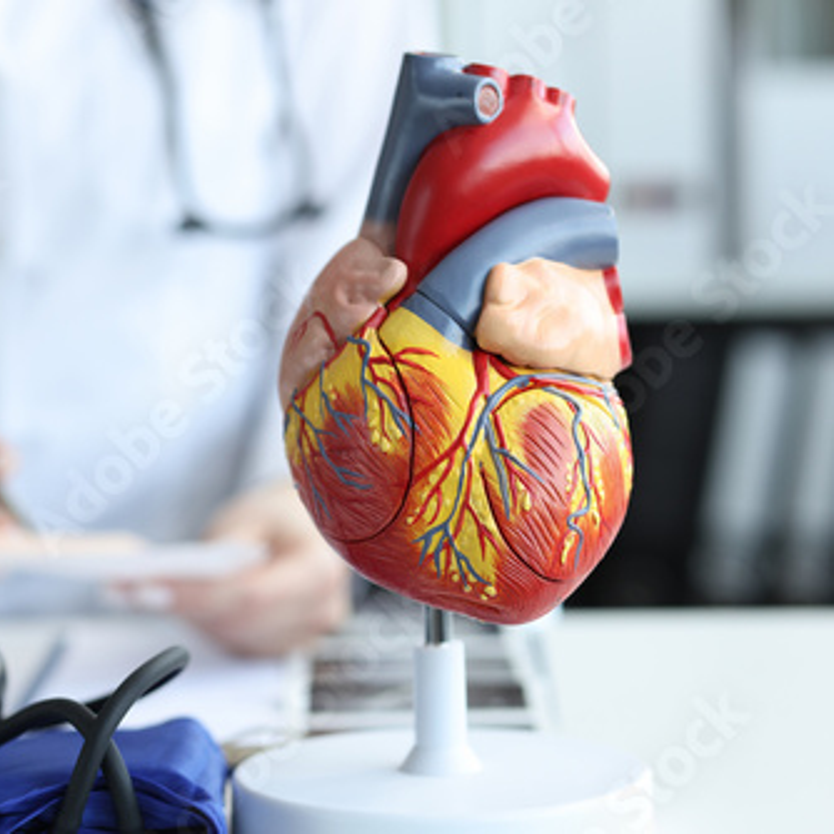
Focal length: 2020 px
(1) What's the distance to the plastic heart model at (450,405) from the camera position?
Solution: 0.503 m.
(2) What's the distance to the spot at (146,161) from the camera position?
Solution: 0.897 m.
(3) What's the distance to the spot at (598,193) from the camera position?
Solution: 0.527 m.
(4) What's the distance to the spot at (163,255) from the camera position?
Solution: 0.893 m.
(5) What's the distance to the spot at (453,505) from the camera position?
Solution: 0.505 m.
